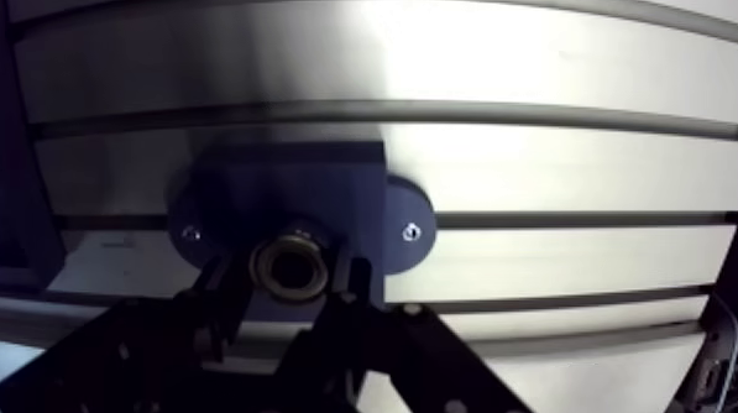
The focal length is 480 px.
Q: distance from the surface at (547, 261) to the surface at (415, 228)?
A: about 2.8 inches
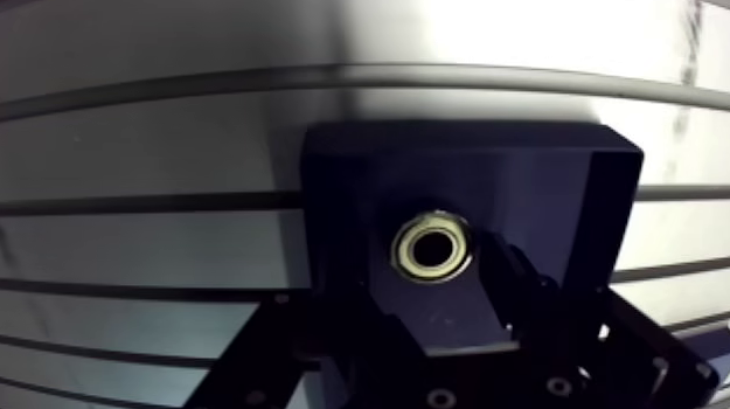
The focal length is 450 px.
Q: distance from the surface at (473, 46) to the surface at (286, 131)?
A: about 3.0 inches
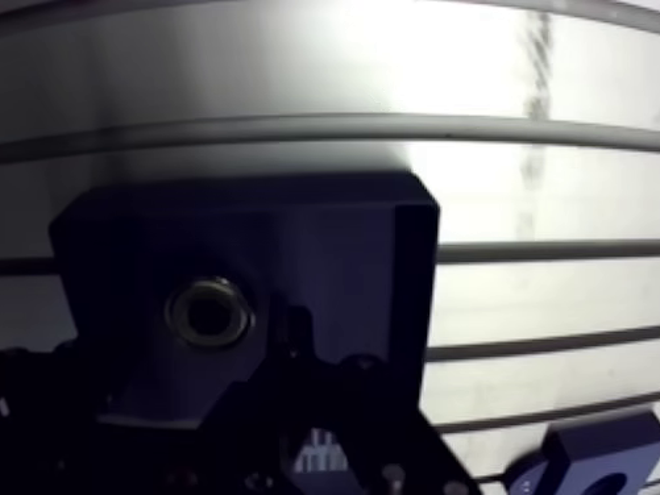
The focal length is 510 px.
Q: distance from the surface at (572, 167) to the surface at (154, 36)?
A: about 6.3 inches
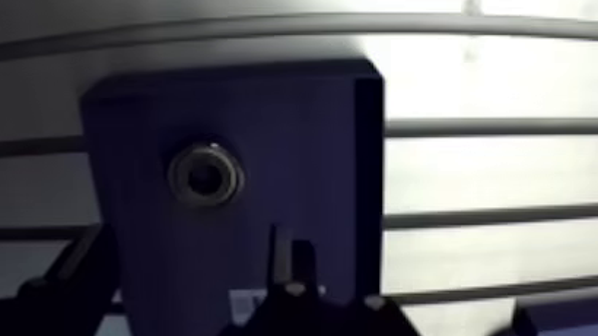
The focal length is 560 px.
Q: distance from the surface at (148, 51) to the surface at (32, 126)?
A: about 2.8 inches
